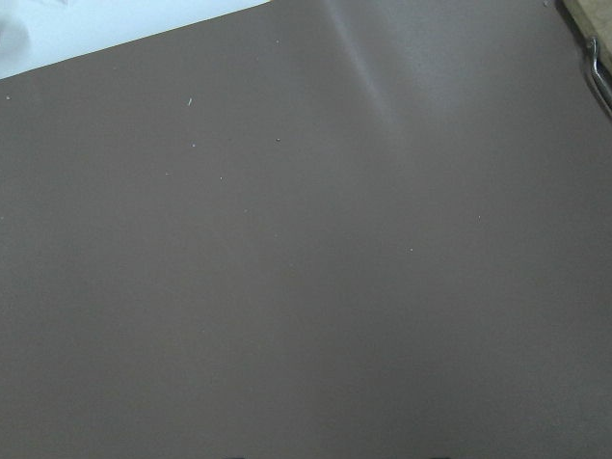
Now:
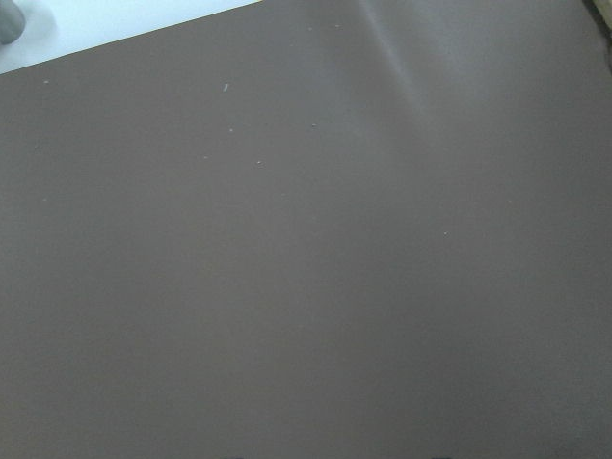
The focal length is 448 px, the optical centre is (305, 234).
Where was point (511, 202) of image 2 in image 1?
[481, 217]
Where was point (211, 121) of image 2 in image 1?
[174, 136]
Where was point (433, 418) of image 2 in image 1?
[398, 442]
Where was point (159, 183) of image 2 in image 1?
[120, 200]
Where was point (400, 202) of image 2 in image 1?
[366, 218]
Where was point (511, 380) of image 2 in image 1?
[480, 402]
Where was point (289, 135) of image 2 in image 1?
[253, 150]
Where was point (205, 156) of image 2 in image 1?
[167, 172]
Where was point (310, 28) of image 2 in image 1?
[277, 41]
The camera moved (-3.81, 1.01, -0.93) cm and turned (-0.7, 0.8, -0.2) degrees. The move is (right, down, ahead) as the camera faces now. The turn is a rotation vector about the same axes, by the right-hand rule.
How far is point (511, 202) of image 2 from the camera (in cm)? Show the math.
Match in image 1: (481, 217)
Lens distortion: small
With the camera's turn undone = (481, 217) rotated by (0.7, -0.8, 0.2) degrees = (474, 212)
Parallax in x = 474 - 511 = -37 px
Pixels from centre = 474 - 305 = 169 px
Depth = (focal length · move right - pixels from centre · move ahead) / parallax = (448 · (-3.81) - 169 · (-0.93)) / (-37) = (-1706.88 - (-157.17)) / (-37) = -1549.71 / (-37) = 41.9 cm
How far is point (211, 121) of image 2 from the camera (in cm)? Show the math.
Match in image 1: (174, 136)
Lens distortion: small
With the camera's turn undone = (174, 136) rotated by (0.7, -0.8, 0.2) degrees = (167, 129)
Parallax in x = 167 - 211 = -44 px
Pixels from centre = 167 - 305 = -138 px
Depth = (focal length · move right - pixels from centre · move ahead) / parallax = (448 · (-3.81) - (-138) · (-0.93)) / (-44) = (-1706.88 - 128.34) / (-44) = -1835.22 / (-44) = 41.7 cm
